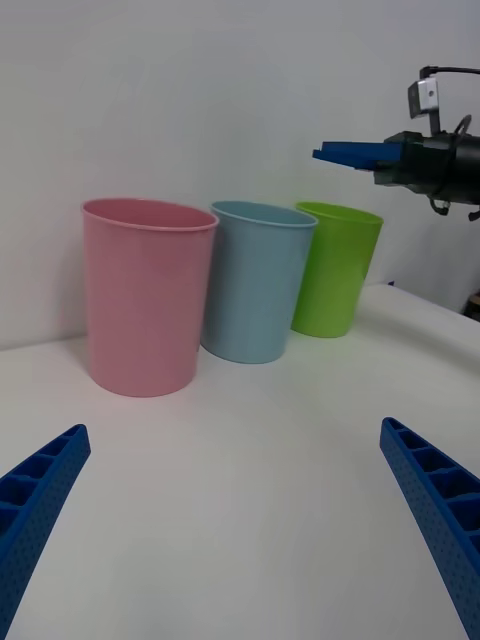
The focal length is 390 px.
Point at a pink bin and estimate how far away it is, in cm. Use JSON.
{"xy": [145, 300], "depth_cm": 41.4}
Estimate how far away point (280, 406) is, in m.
0.50
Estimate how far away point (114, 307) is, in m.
0.42
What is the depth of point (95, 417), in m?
0.43
